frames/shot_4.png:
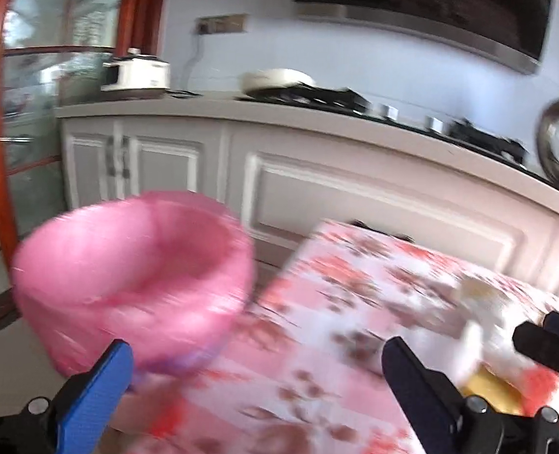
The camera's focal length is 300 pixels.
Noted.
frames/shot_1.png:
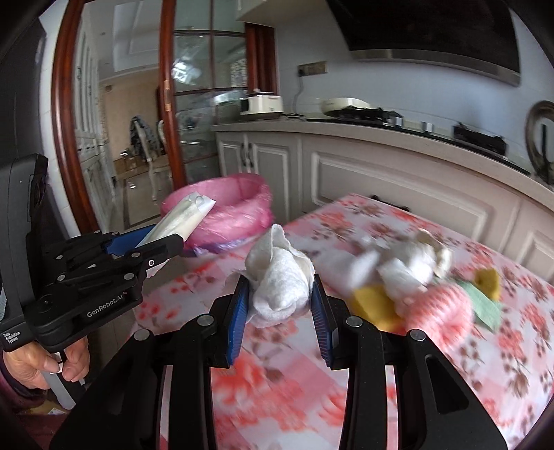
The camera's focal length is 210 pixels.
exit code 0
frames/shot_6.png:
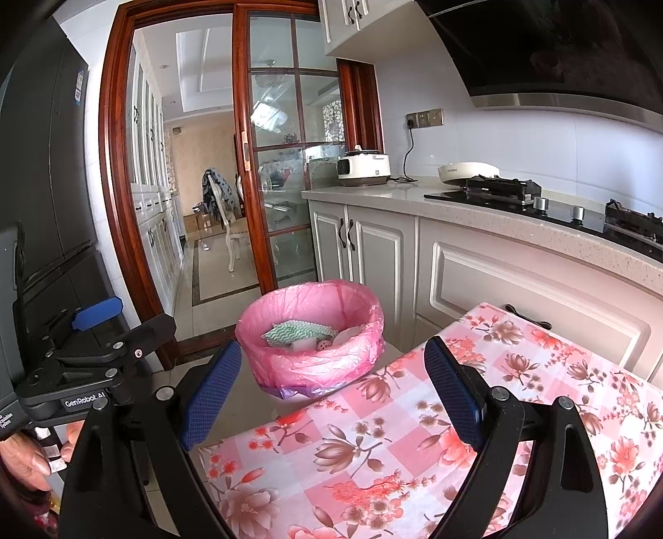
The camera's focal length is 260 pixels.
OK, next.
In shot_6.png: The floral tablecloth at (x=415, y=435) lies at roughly 261 millimeters from the camera.
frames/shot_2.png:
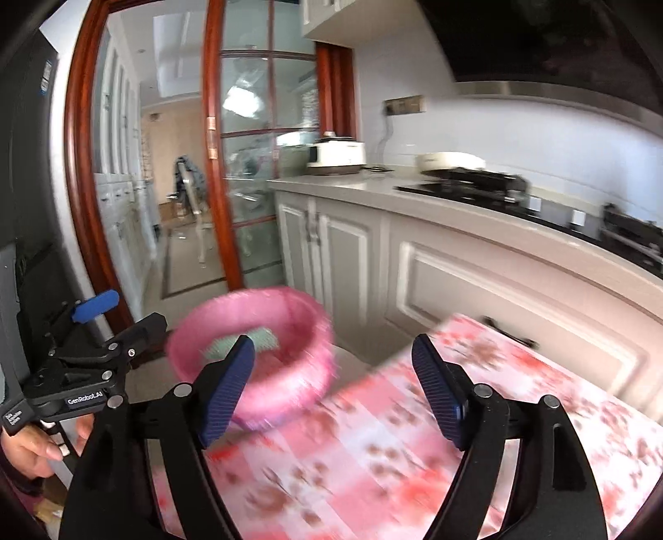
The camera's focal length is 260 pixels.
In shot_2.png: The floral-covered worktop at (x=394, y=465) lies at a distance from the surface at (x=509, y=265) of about 369 millimeters.
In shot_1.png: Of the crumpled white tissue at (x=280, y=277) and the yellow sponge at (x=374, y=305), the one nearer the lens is the crumpled white tissue.
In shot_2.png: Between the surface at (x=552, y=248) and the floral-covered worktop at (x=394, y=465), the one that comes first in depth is the floral-covered worktop at (x=394, y=465).
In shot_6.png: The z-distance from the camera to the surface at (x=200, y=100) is 3275 millimeters.
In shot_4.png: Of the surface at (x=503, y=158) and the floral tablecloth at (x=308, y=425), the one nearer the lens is the floral tablecloth at (x=308, y=425).
